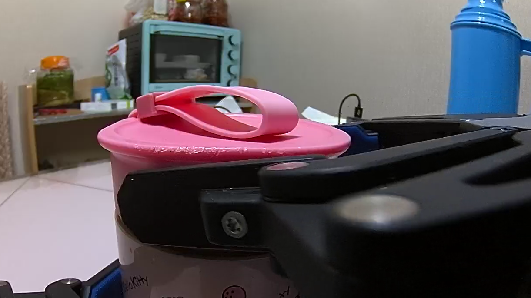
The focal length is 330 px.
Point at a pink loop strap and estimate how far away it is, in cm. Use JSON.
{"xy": [280, 114], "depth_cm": 9.6}
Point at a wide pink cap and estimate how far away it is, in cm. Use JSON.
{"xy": [176, 138], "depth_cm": 8.3}
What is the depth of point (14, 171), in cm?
101.9
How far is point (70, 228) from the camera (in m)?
0.324
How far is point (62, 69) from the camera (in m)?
1.002
